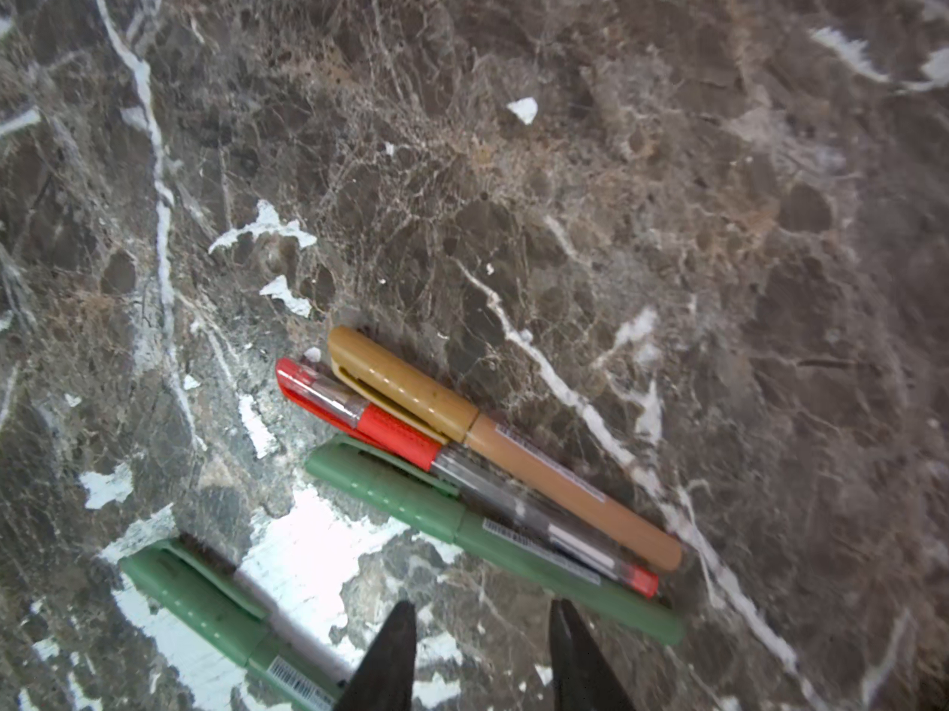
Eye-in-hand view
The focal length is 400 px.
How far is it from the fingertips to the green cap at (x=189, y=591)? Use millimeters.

Around 121 mm.

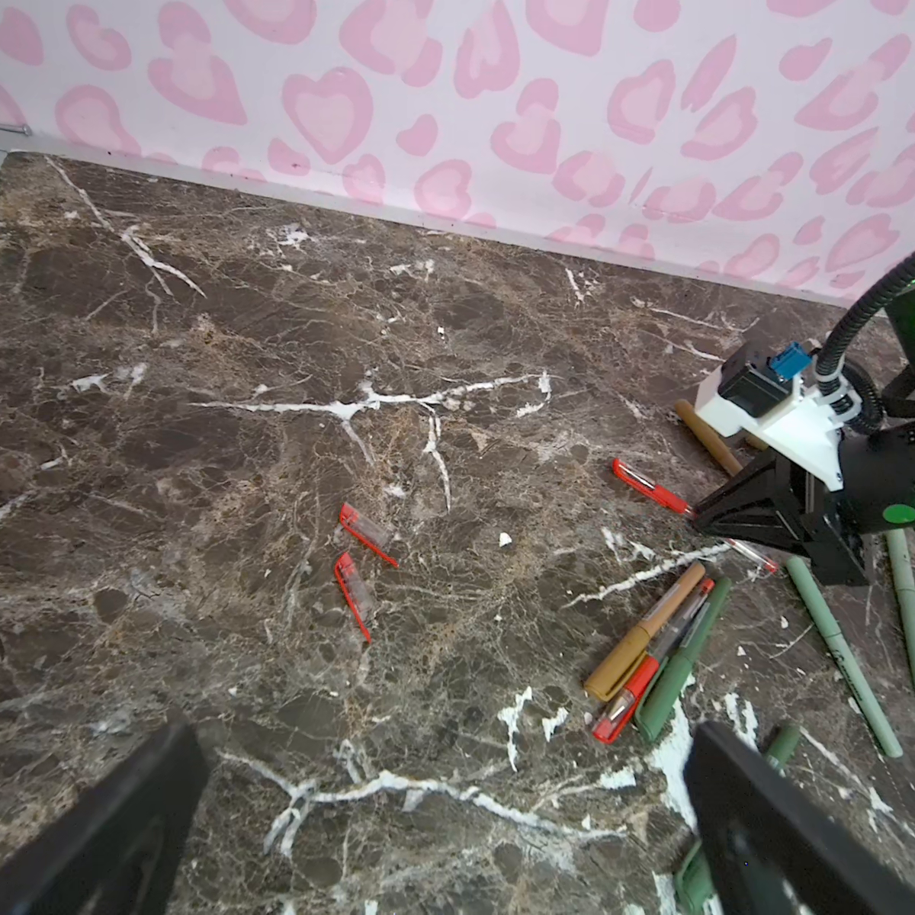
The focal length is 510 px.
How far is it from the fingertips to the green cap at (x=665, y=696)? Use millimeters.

Around 292 mm.

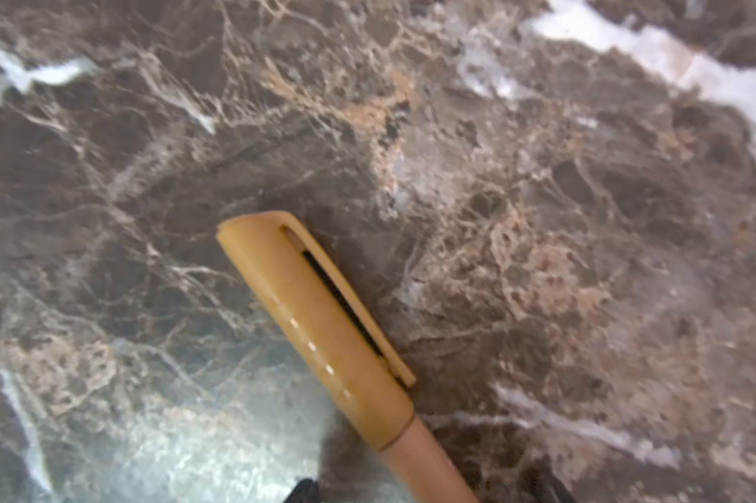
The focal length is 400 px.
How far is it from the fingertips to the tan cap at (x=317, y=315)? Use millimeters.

Around 42 mm.

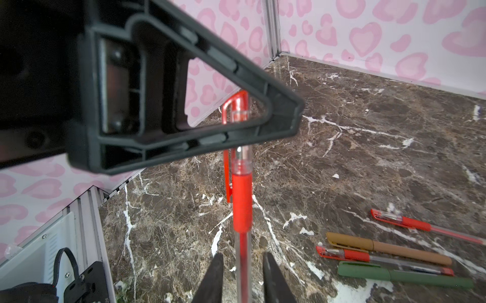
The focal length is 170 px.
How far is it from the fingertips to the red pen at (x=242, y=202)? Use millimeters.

Around 28 mm.

